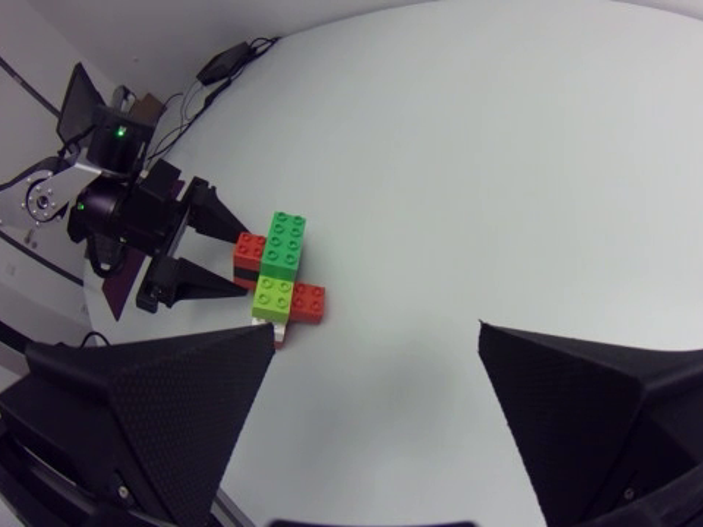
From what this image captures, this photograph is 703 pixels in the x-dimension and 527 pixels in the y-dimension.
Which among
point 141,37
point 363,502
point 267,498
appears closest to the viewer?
point 363,502

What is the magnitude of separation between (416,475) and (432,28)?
0.62 meters

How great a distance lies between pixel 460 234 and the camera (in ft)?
0.93

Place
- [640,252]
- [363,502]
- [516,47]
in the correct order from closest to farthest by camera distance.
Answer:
1. [640,252]
2. [363,502]
3. [516,47]

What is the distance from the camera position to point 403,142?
0.37 meters

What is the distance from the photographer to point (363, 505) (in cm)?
22.5

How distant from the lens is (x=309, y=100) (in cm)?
53.0

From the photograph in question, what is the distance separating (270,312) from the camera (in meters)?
0.29

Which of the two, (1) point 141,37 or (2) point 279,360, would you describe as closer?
(2) point 279,360

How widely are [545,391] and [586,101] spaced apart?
34.9 centimetres

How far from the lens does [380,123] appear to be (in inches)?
15.91

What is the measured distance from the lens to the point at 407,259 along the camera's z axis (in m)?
0.30

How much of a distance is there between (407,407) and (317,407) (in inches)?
3.45

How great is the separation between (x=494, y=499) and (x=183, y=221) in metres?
0.37

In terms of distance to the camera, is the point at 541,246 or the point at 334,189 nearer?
the point at 541,246

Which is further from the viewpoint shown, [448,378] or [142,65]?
[142,65]

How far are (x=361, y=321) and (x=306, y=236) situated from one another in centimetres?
13.2

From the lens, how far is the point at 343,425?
26.6 centimetres

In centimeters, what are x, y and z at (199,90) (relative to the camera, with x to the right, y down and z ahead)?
(-59.0, -64.1, 104.5)

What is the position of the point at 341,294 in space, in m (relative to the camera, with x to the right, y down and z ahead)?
(-0.009, 0.031, 0.323)

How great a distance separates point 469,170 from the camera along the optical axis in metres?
0.31

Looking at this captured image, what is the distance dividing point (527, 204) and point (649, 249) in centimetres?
11.8

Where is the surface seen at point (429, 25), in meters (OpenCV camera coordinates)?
(0.129, -0.419, 0.467)
